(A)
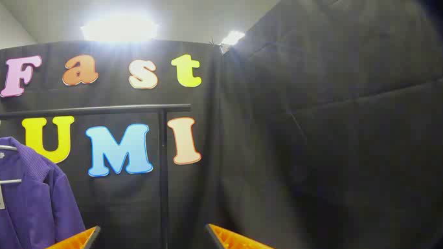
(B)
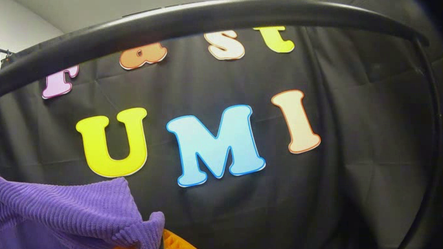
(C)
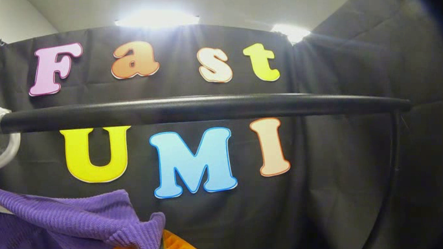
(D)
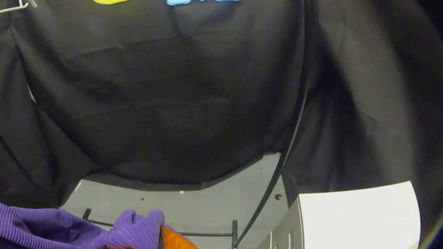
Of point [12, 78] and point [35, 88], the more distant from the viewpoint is point [35, 88].
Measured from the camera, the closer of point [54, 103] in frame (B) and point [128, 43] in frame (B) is point [128, 43] in frame (B).
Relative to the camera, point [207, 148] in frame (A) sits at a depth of 1.24 meters.
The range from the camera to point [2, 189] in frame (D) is 0.56 meters.
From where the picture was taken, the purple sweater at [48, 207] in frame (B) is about 0.08 meters away.
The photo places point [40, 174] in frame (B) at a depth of 0.64 meters.
